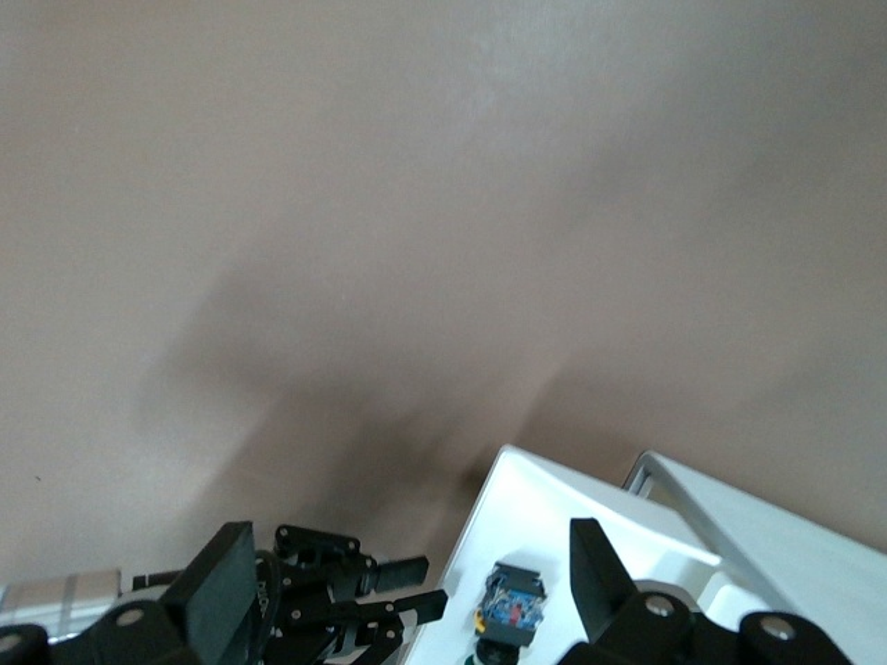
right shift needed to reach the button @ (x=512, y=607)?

yes

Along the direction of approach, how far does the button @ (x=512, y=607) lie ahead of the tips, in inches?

Estimated 6.4 inches.

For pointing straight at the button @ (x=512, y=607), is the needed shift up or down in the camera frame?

Down, toward the button @ (x=512, y=607).

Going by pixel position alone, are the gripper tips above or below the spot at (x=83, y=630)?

In the 2D image, the gripper tips are above the spot at (x=83, y=630).

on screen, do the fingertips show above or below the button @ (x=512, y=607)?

The fingertips appear above the button @ (x=512, y=607) in the camera image.

